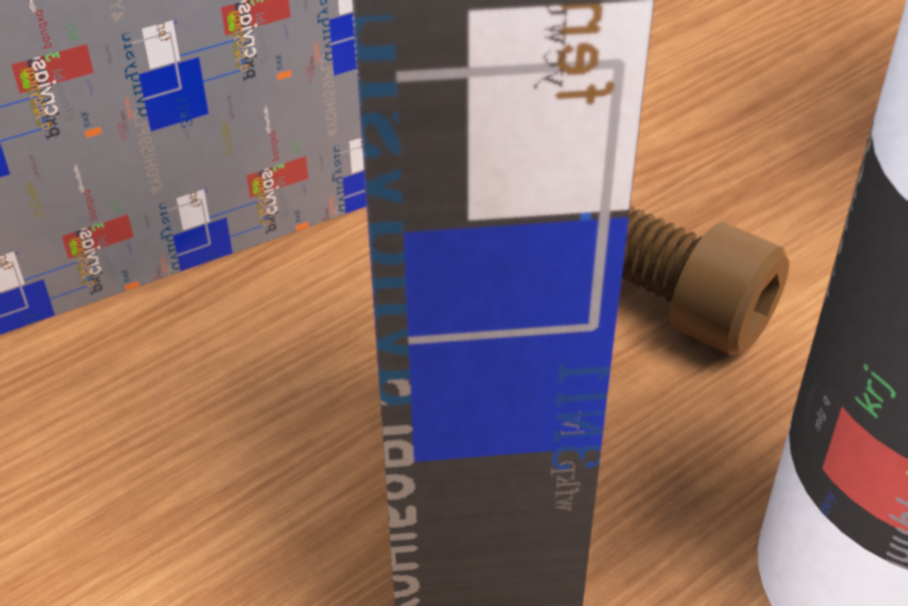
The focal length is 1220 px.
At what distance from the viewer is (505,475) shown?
0.212m

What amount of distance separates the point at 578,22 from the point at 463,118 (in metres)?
0.020

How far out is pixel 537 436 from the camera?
8.12 inches

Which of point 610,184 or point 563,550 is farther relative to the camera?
point 563,550

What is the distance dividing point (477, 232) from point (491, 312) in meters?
0.016

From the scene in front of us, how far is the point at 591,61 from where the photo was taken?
0.156m

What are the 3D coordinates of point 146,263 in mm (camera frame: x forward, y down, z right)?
(342, -11, -86)

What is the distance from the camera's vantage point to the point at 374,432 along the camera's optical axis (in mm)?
307

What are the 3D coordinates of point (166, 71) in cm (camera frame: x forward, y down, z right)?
(30.8, -5.8, -7.2)

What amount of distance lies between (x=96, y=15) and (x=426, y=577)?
0.508ft

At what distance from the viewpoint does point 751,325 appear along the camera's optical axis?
32.2 centimetres

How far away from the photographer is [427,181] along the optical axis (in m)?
0.167

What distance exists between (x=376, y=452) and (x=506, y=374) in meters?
0.113

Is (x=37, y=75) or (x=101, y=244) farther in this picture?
(x=101, y=244)

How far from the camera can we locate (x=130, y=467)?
299 millimetres

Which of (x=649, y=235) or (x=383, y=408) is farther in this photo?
(x=649, y=235)

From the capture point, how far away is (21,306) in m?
0.329

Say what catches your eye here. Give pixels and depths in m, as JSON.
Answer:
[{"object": "bolt", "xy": [707, 277], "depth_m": 0.308}]
